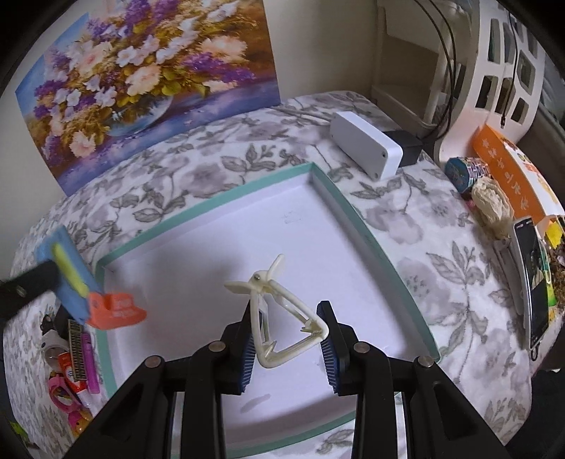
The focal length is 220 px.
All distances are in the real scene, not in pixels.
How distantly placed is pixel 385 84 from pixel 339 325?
583 mm

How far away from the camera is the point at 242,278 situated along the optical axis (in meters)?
0.197

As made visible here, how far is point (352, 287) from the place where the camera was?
0.184 m

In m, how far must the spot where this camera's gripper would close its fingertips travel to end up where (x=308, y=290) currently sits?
0.060

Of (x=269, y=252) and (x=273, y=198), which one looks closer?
(x=269, y=252)

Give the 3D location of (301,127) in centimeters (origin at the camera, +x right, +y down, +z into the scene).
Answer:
(2.5, -19.5, 30.9)

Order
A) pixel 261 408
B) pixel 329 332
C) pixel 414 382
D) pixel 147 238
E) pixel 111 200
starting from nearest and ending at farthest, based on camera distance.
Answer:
pixel 414 382 < pixel 329 332 < pixel 261 408 < pixel 147 238 < pixel 111 200

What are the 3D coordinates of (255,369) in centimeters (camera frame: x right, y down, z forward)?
(-2.5, 9.9, 15.8)

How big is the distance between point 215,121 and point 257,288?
1.237 feet

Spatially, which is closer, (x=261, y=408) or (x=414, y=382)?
(x=414, y=382)

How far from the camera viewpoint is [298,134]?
298 millimetres

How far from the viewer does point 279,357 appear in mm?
82

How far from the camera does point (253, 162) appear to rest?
275 millimetres

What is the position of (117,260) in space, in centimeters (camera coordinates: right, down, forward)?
(-20.4, 1.4, 20.4)

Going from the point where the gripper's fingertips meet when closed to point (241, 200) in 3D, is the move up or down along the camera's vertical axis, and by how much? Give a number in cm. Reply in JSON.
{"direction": "up", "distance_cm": 8.9}

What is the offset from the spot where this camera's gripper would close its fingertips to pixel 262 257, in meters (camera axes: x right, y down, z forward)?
(-0.024, -0.028, 0.076)

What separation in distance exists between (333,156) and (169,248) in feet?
0.775

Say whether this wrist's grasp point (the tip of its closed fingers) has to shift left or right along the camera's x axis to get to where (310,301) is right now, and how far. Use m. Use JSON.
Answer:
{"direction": "right", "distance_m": 0.020}

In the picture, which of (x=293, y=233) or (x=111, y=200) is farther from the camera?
(x=111, y=200)

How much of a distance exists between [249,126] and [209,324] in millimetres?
311

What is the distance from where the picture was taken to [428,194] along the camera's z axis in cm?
23.0

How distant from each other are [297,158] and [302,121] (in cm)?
10.6

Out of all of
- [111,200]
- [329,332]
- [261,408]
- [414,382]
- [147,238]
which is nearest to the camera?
[414,382]

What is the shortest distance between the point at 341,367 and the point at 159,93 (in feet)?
1.509

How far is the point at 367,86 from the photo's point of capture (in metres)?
0.403

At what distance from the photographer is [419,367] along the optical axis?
61 mm

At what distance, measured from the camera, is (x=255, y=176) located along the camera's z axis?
262 millimetres
